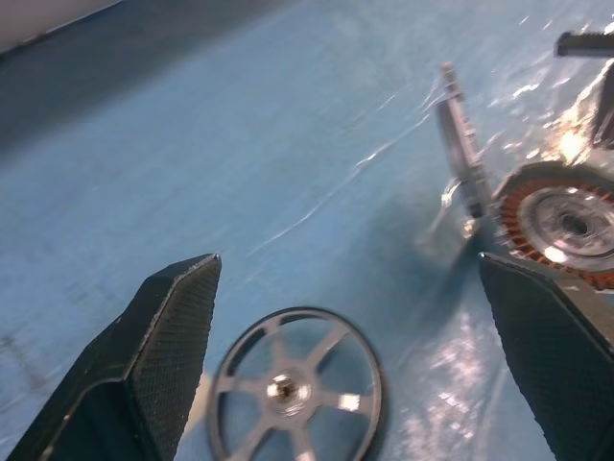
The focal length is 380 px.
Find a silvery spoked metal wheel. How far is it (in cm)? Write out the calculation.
Location: (291, 394)
Edge pixels: (212, 384), (382, 384)
Apparent size = 382 − 212 = 170 px
Physical size ≈ 8.5 cm
Distance = focal length × physical size / apparent size = 380 × 8.5 / 170 = 19.0 cm
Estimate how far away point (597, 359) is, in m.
0.061
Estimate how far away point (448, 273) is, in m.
0.219
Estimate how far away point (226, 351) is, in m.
0.200
